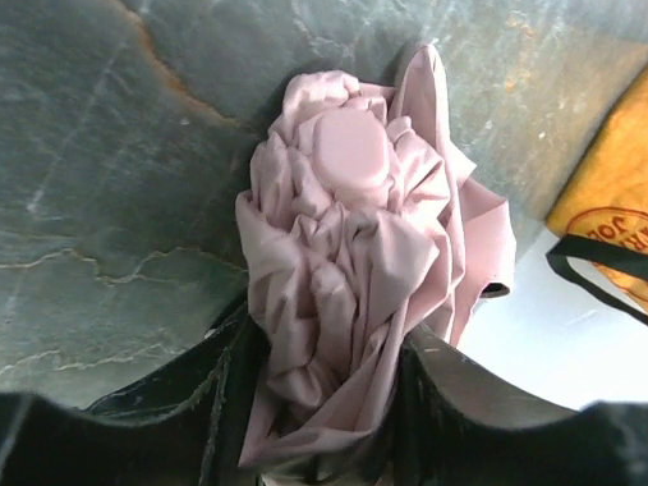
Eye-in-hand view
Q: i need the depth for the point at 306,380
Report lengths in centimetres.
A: Maybe 10.8 centimetres.
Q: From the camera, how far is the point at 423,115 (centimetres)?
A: Somewhere near 13.1 centimetres.
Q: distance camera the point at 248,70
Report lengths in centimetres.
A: The point at 248,70 sits about 10.0 centimetres away.
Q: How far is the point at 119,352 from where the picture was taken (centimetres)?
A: Somewhere near 12.7 centimetres.
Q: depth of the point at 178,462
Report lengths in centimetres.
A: Close to 6.1 centimetres.
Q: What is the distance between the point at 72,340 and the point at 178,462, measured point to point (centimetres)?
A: That's roughly 6.4 centimetres.
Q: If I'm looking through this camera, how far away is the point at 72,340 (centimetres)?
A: Looks like 11.1 centimetres.
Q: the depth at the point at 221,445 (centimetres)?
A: Approximately 8.3 centimetres.
